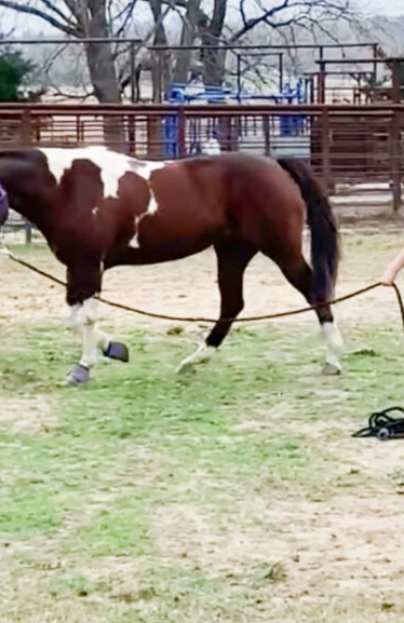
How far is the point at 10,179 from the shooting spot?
888 cm

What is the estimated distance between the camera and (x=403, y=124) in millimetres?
20095

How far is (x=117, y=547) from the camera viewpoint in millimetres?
5321

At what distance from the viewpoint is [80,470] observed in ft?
21.3

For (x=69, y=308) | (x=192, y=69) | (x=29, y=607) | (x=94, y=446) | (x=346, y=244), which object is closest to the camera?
(x=29, y=607)

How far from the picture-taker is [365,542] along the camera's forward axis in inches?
213

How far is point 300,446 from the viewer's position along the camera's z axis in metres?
6.94

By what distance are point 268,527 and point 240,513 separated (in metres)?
0.21

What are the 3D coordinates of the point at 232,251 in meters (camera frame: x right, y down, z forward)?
(0.18, -0.35, 9.28)

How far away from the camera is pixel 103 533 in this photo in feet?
18.0

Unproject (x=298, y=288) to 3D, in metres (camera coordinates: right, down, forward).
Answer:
(0.55, -0.13, 9.10)

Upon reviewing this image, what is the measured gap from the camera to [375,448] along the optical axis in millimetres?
6918

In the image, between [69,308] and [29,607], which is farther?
[69,308]

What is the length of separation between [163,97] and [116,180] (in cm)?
1795

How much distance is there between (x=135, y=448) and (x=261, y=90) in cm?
2345

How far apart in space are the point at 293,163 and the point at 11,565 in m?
4.41

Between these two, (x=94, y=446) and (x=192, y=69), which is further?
(x=192, y=69)

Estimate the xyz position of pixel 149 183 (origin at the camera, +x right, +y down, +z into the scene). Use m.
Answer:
(-0.30, -0.74, 9.14)

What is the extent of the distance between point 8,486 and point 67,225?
2.91 meters

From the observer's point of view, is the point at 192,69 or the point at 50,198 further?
the point at 192,69

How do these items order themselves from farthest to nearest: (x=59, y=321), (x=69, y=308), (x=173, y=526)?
(x=59, y=321) → (x=69, y=308) → (x=173, y=526)

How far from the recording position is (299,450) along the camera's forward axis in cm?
685

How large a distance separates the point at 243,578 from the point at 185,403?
3.00 m
